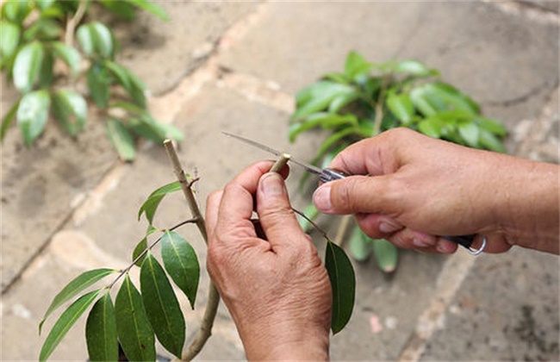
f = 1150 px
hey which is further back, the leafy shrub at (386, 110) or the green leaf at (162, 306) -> the leafy shrub
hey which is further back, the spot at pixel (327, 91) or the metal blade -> the spot at pixel (327, 91)
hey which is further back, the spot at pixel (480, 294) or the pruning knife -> the spot at pixel (480, 294)
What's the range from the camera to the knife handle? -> approximately 702 mm
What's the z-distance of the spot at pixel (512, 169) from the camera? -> approximately 688 mm
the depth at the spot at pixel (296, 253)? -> approximately 653 mm
